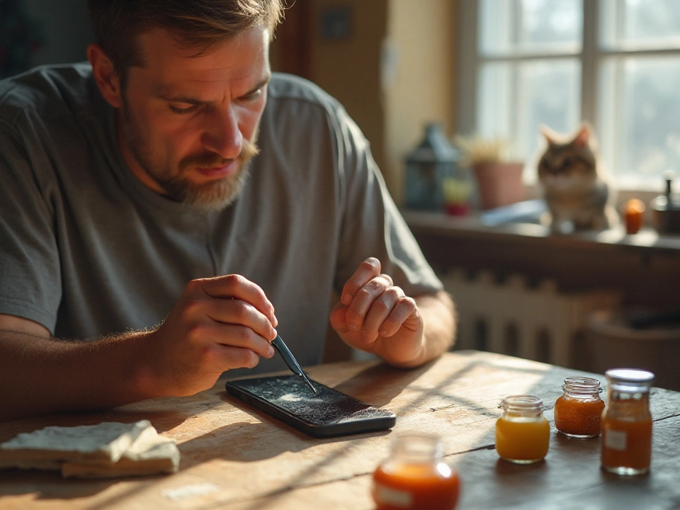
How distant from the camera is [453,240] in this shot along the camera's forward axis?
3.29m

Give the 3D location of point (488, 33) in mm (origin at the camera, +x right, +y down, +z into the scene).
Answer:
(571, -852, 3303)

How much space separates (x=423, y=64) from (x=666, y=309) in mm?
1320

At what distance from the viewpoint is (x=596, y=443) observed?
1135mm

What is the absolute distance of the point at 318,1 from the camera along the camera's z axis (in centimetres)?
349

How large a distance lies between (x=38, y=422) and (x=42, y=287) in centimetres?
30

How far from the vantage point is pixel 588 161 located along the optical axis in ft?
8.36

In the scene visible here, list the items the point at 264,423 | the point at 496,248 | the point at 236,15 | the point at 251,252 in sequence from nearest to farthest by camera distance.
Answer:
the point at 264,423, the point at 236,15, the point at 251,252, the point at 496,248

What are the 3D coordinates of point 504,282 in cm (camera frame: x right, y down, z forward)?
(59, 10, 306)

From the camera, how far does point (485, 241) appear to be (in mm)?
3181

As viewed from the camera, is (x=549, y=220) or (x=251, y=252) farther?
(x=549, y=220)

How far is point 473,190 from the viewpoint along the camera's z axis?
10.9 ft

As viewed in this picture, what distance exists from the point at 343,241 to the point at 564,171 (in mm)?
975

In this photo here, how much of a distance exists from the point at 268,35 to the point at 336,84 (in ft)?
6.32

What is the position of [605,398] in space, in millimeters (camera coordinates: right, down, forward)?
(406, 220, 1318)

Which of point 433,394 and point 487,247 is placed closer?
point 433,394

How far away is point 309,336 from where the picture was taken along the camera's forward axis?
1833 mm

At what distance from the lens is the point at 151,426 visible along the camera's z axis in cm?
112

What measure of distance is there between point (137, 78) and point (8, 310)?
47 centimetres

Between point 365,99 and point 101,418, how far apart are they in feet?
7.62

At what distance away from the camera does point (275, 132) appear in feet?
6.05

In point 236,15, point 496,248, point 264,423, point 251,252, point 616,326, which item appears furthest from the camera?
point 496,248

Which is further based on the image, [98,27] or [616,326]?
[616,326]
